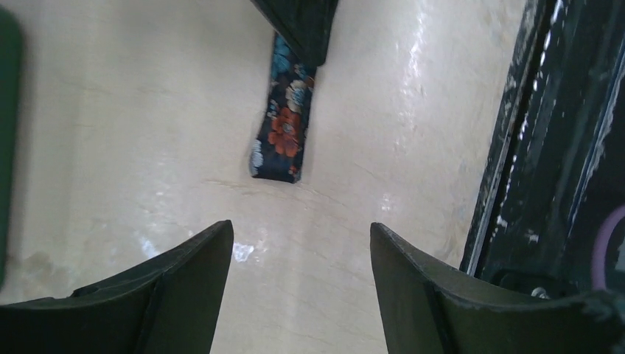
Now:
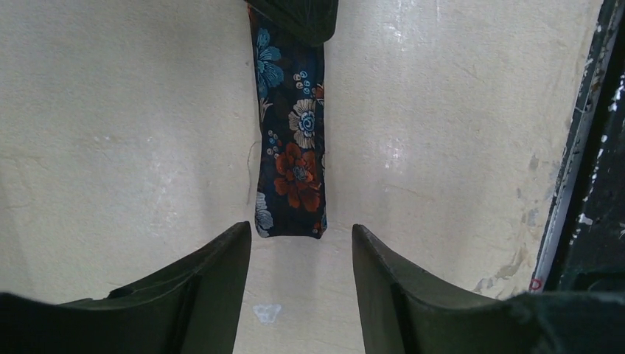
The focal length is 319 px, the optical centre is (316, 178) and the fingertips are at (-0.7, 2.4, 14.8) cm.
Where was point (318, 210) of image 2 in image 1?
[295, 156]
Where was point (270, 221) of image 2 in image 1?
[260, 161]
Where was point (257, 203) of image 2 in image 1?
[254, 146]
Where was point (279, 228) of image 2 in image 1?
[266, 170]
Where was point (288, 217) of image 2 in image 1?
[274, 160]
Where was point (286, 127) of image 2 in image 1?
[283, 97]
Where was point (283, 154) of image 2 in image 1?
[278, 116]
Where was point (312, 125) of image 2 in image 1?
[301, 98]
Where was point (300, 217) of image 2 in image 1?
[282, 161]
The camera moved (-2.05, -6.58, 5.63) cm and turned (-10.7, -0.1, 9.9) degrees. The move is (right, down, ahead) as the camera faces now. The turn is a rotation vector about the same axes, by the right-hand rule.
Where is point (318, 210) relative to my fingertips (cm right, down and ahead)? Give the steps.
Same point in image 1: (295, 156)
Lens distortion: small
Without the rotation = (295, 156) rotated by (10.7, 0.1, -9.9) degrees = (286, 99)
Parallax in y = 99 - 210 = -111 px
Pixels from centre = 99 - 178 = -79 px
Depth = (focal length · move down - pixels from centre · move ahead) / parallax = (319 · (-6.58) - (-79) · 5.63) / (-111) = (-2099.02 - (-444.77)) / (-111) = -1654.25 / (-111) = 14.9 cm
Right of the camera = (x - centre x) · depth / focal length = (318 - 316) · 14.9 / 319 = 0.1 cm
Down from the camera = (y - centre y) · depth / focal length = (210 - 178) · 14.9 / 319 = 1.5 cm
Offset = (right, down, depth) - fingertips = (0.1, 1.5, 14.9) - (-0.7, 2.4, 14.8) = (0.8, -0.9, 0.1) cm
Would the fingertips close on that exact spot? maybe
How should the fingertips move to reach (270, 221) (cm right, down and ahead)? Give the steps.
Same point in image 1: (260, 161)
Lens distortion: small
Without the rotation = (260, 161) rotated by (10.7, 0.1, -9.9) degrees = (252, 111)
Parallax in y = 111 - 221 = -110 px
Pixels from centre = 111 - 178 = -67 px
Depth = (focal length · move down - pixels from centre · move ahead) / parallax = (319 · (-6.58) - (-67) · 5.63) / (-110) = (-2099.02 - (-377.21)) / (-110) = -1721.81 / (-110) = 15.7 cm
Right of the camera = (x - centre x) · depth / focal length = (270 - 316) · 15.7 / 319 = -2.3 cm
Down from the camera = (y - centre y) · depth / focal length = (221 - 178) · 15.7 / 319 = 2.1 cm
Offset = (right, down, depth) - fingertips = (-2.3, 2.1, 15.7) - (-0.7, 2.4, 14.8) = (-1.6, -0.3, 0.9) cm
Would the fingertips close on that exact spot? maybe
